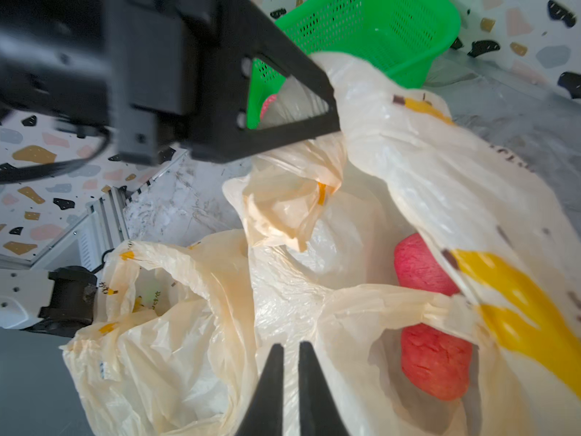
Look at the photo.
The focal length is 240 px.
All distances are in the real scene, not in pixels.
<question>Tell me how far it is between the spot at [94, 355] and the spot at [143, 28].</question>
<answer>around 37 centimeters</answer>
<question>Who is nearer to the camera, the spot at [143, 28] or the spot at [155, 307]?</question>
<answer>the spot at [143, 28]</answer>
<question>Please tell me the depth of the spot at [445, 257] as seen from the camera.</question>
<answer>around 9 centimeters</answer>
<question>What's the length of the vector from the spot at [68, 399] to the spot at [445, 257]?</question>
<answer>around 65 centimeters</answer>
<question>Judging from the image, how far is the spot at [423, 378] from the spot at [155, 307]?</question>
<answer>around 43 centimeters</answer>
